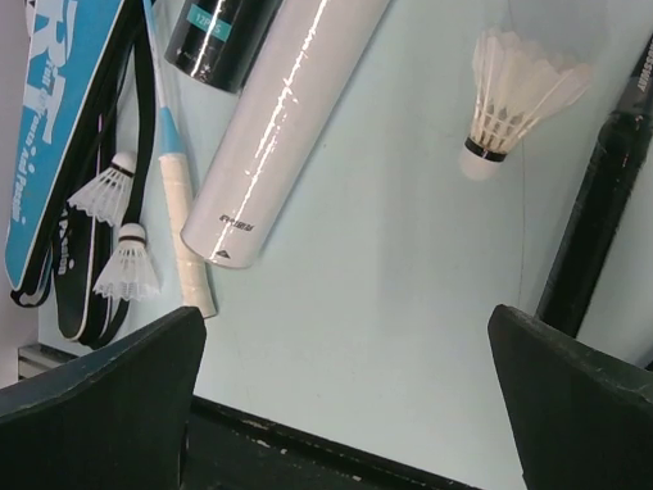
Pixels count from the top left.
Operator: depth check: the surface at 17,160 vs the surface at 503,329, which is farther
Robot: the surface at 17,160
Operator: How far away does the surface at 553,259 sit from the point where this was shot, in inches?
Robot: approx. 11.5 inches
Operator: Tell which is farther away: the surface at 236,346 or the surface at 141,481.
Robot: the surface at 236,346
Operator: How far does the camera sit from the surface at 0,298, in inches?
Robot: approx. 29.6 inches
